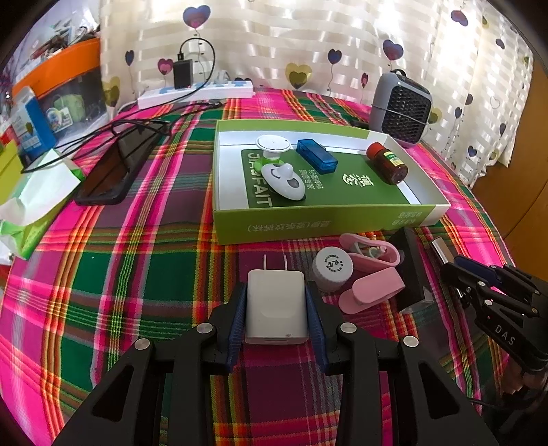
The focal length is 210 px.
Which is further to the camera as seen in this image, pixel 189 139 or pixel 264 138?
pixel 189 139

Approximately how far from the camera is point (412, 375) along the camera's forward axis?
45 millimetres

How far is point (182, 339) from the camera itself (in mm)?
67

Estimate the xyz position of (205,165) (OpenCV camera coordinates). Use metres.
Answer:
(-0.072, -0.072, 0.208)

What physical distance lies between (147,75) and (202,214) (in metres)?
0.50

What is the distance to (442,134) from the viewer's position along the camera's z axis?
52.0 centimetres

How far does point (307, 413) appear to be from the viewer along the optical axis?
0.284 feet

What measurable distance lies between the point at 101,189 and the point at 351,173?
27.8 cm

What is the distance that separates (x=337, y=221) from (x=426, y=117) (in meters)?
0.33

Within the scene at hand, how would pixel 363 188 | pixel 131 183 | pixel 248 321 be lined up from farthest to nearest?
pixel 363 188
pixel 131 183
pixel 248 321

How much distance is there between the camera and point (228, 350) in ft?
0.22

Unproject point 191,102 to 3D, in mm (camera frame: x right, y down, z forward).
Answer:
(-165, -262, 343)

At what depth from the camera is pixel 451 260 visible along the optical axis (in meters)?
0.15

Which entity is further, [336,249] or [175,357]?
[336,249]

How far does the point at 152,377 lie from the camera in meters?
0.05

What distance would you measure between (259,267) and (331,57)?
0.54m

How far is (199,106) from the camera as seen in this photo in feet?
1.08
